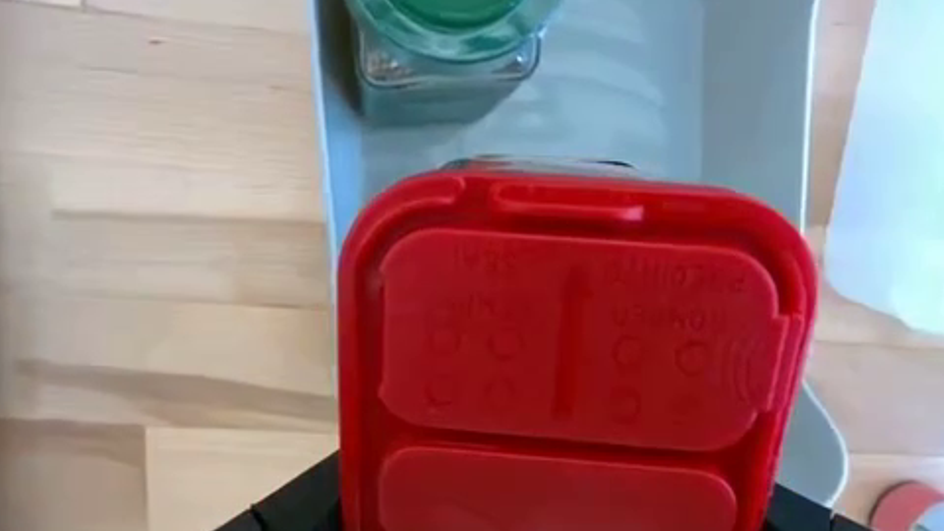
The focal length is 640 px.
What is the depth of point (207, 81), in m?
0.213
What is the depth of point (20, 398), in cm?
22.8
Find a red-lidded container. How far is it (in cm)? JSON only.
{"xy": [567, 421], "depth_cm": 6.9}
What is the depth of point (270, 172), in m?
0.222
